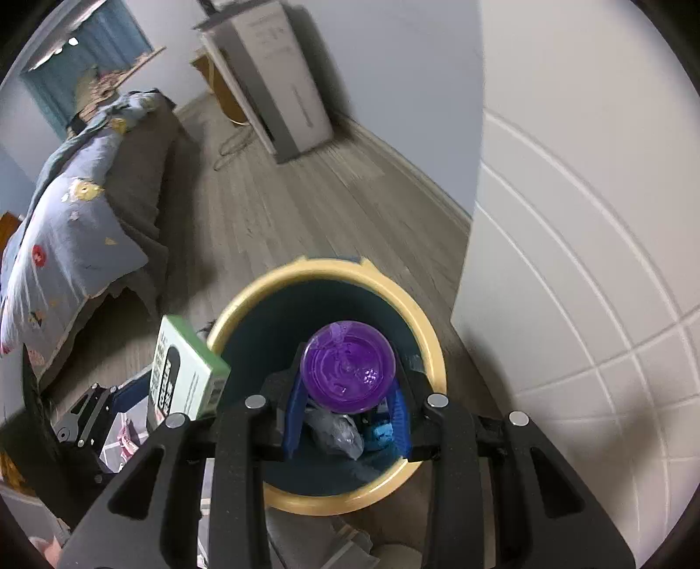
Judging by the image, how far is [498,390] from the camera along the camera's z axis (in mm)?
346

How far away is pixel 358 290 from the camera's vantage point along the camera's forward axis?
0.935 ft

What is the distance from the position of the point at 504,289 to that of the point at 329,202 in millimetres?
572

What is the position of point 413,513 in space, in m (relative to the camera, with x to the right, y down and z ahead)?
(0.118, 0.398, 0.336)

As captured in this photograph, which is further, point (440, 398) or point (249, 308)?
point (249, 308)

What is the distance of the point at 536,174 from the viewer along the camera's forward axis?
0.120 meters

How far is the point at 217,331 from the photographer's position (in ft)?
0.930

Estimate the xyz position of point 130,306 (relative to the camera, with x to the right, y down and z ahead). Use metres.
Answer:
(-0.825, 0.077, 0.780)

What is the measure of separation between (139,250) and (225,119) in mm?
1289

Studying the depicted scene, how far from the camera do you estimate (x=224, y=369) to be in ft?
0.479

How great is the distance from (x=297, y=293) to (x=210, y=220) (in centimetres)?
71.8

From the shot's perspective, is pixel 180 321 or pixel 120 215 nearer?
pixel 180 321

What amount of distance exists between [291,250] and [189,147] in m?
1.342

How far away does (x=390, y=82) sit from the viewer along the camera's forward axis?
43.2cm

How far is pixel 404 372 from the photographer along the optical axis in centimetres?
9.5

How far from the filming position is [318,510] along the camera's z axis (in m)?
0.172

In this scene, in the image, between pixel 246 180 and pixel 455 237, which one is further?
pixel 246 180
